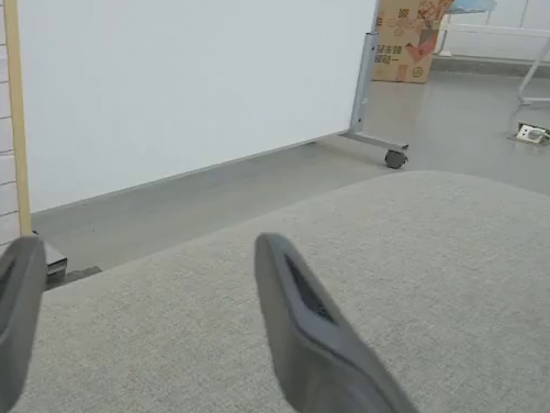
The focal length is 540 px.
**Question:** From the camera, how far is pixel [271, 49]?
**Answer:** Looks like 127.3 centimetres.

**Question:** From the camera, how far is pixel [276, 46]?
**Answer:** Looks like 127.7 centimetres.

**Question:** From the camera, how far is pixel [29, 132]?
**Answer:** Looks like 86.6 centimetres.

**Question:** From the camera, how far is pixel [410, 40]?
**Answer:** Looks like 267.0 centimetres.

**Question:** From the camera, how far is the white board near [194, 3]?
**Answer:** Looks like 105.4 centimetres.

